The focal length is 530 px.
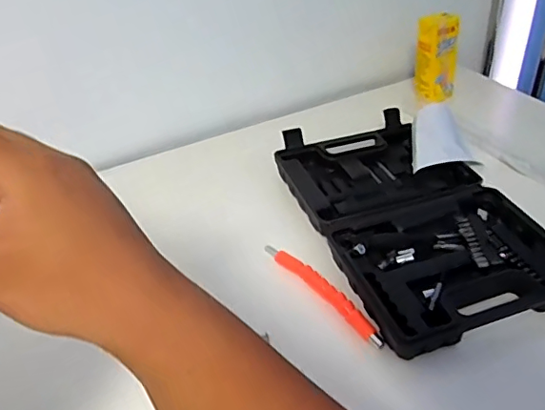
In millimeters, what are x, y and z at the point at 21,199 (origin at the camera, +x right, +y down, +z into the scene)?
(-98, -2, 215)

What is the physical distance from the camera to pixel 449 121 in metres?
0.70

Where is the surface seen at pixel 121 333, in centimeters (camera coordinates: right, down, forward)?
(-5.9, 5.1, 21.7)

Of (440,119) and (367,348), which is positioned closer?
(367,348)

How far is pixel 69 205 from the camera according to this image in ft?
0.72

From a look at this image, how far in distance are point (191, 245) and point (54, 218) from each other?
47.0 centimetres

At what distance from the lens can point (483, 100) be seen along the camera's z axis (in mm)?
967

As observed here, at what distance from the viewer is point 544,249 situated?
1.726 feet

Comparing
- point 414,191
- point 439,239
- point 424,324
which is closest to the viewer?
point 424,324

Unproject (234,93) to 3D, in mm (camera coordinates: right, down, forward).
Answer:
(-84, -254, 1220)

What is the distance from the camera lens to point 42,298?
0.21 m

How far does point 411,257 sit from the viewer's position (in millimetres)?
531

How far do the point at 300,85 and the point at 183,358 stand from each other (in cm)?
99.5

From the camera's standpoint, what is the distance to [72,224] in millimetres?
216

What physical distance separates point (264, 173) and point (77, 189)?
1.542ft

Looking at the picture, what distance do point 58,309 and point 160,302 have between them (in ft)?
0.12

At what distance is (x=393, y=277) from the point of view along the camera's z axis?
0.51 metres

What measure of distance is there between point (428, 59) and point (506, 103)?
8.23 inches

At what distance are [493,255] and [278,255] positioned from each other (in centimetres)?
21.7

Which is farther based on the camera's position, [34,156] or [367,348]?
[367,348]

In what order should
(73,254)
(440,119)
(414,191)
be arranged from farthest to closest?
(440,119)
(414,191)
(73,254)

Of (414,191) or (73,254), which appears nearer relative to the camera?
(73,254)

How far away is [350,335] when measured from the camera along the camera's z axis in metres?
0.48
